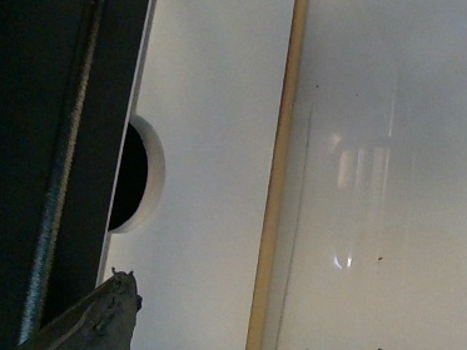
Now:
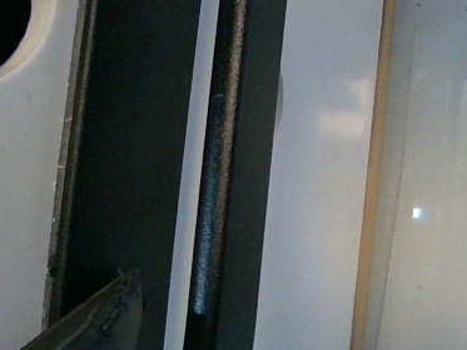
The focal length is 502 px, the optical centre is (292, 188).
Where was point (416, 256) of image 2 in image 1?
[305, 320]
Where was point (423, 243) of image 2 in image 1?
[312, 307]
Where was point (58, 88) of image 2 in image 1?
out of view
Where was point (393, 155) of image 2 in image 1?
[289, 223]
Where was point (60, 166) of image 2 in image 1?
out of view
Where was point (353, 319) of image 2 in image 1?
out of view
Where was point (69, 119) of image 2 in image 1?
out of view
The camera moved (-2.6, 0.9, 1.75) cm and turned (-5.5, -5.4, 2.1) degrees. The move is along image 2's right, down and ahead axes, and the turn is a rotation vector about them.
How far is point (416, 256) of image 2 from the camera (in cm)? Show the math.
In image 1: (305, 320)
Lens distortion: small
Corrected for the turn = (305, 320) rotated by (5.5, 5.4, -2.1) degrees = (356, 269)
Shift in x = 356 - 416 = -60 px
Pixels from centre = 356 - 292 = 64 px
Depth = (focal length × move right - pixels from centre × move ahead) / shift = (502 × (-2.6) - 64 × 1.75) / (-60) = (-1305.2 - 112) / (-60) = -1417.2 / (-60) = 23.6 cm
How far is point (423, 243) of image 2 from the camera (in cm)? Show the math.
In image 1: (312, 307)
Lens distortion: small
Corrected for the turn = (312, 307) rotated by (5.5, 5.4, -2.1) degrees = (362, 256)
Shift in x = 362 - 423 = -61 px
Pixels from centre = 362 - 292 = 70 px
Depth = (focal length × move right - pixels from centre × move ahead) / shift = (502 × (-2.6) - 70 × 1.75) / (-61) = (-1305.2 - 122.5) / (-61) = -1427.7 / (-61) = 23.4 cm
